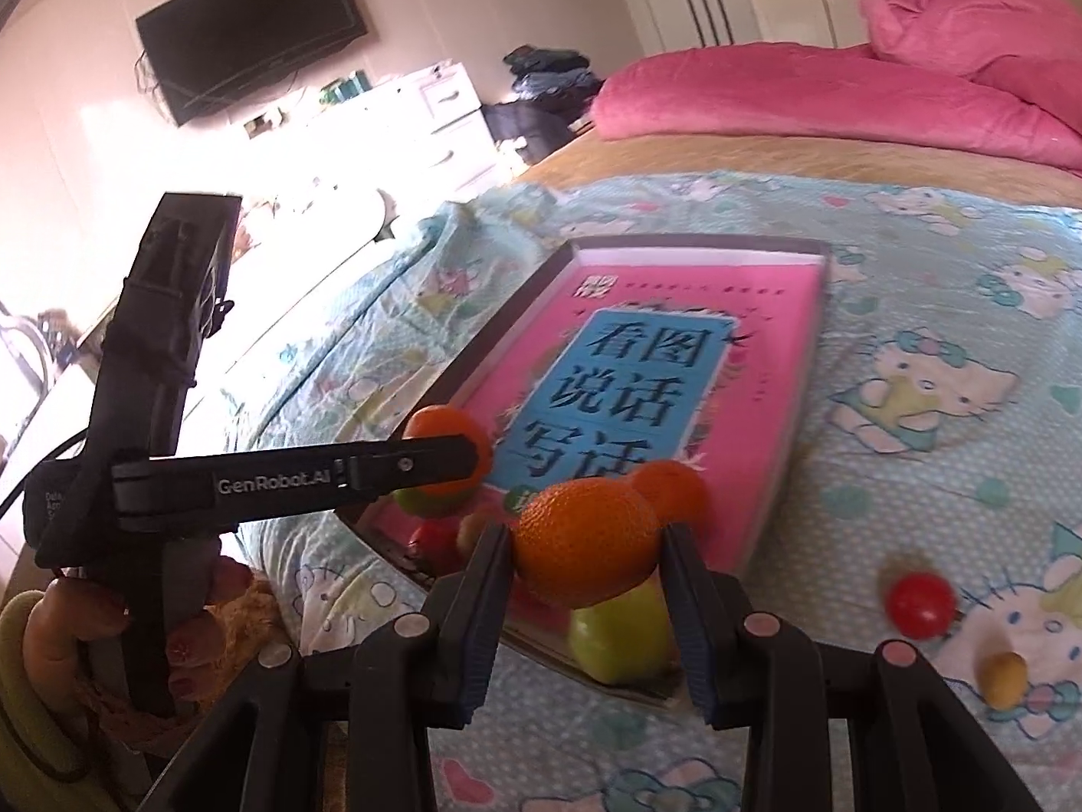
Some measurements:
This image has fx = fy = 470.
In the real world, how wide is the orange at column 587, row 540? Tell me briefly.
1.4 inches or so.
The orange at column 587, row 540 is how far from the large green fruit at column 621, row 636? Tell me briefly.
About 2.6 inches, straight-line.
